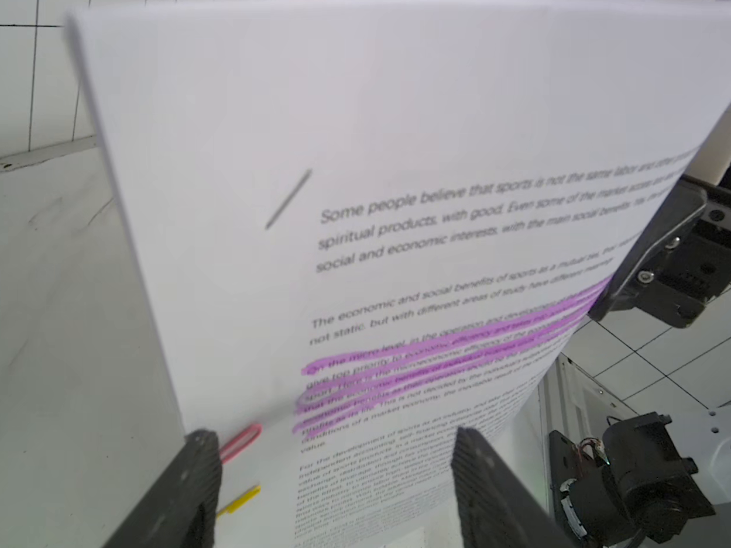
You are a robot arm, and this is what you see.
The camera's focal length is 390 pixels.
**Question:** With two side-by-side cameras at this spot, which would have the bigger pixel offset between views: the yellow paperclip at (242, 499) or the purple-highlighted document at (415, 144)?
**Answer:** the purple-highlighted document

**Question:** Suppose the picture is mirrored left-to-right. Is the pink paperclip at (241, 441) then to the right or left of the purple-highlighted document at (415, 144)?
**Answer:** right

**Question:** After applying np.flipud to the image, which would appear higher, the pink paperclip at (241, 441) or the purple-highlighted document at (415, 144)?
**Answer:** the pink paperclip

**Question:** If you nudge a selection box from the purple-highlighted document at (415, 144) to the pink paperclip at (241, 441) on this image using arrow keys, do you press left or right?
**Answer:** left

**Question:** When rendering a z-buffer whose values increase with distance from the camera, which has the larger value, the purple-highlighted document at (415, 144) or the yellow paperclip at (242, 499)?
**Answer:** the yellow paperclip

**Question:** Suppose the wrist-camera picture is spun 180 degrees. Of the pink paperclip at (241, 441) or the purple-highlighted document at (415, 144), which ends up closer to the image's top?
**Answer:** the pink paperclip

